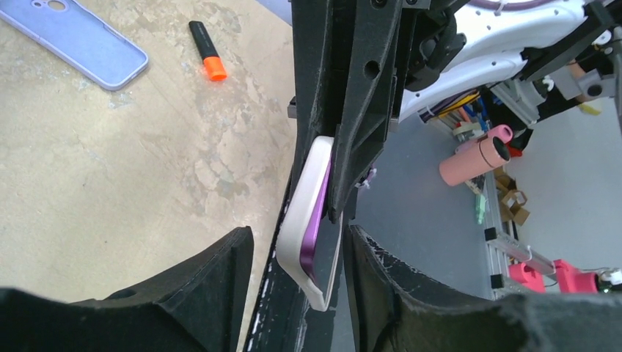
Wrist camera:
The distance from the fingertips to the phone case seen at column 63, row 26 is 43.4 cm.
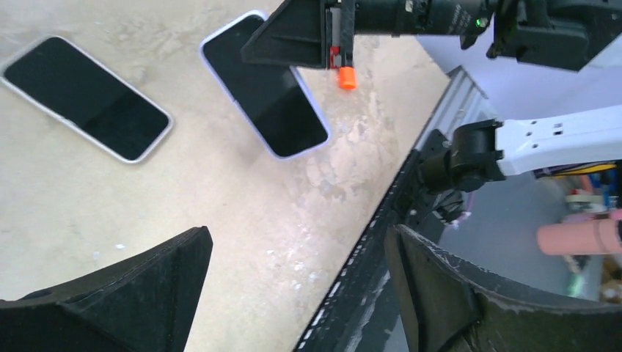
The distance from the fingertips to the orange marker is 41.8 cm.
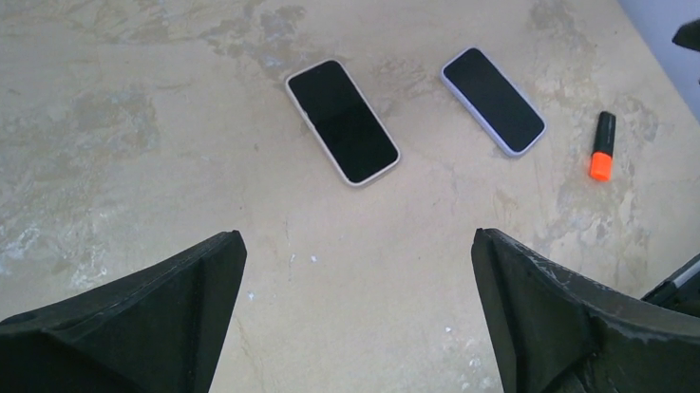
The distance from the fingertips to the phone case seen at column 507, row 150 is 41.2 cm.
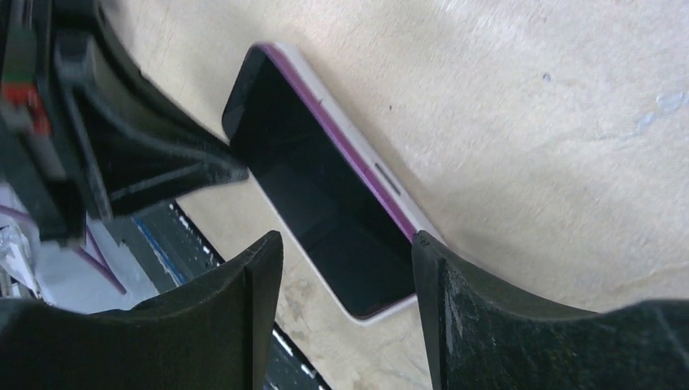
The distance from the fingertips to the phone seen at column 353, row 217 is 3.0 cm.
